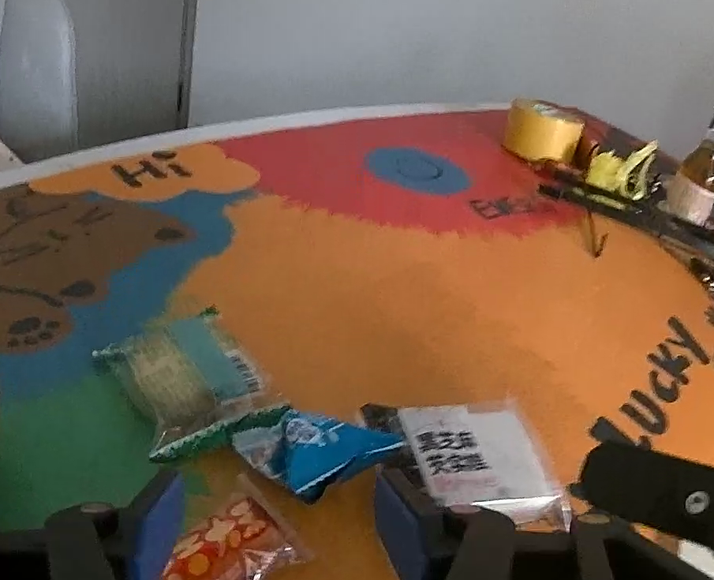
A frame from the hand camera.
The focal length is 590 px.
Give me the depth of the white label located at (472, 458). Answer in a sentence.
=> Relative to the camera, the white label located at (472, 458) sits at a depth of 21.3 centimeters.
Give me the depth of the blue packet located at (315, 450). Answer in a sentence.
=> Relative to the camera, the blue packet located at (315, 450) sits at a depth of 19.3 centimeters.
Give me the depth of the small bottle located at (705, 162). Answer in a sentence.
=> Relative to the camera, the small bottle located at (705, 162) sits at a depth of 52.0 centimeters.
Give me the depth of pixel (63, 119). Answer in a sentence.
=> Relative to the camera, pixel (63, 119) sits at a depth of 81.7 centimeters.
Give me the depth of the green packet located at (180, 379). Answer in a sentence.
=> Relative to the camera, the green packet located at (180, 379) sits at a depth of 22.4 centimeters.
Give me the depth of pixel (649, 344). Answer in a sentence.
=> Relative to the camera, pixel (649, 344) sits at a depth of 35.8 centimeters.
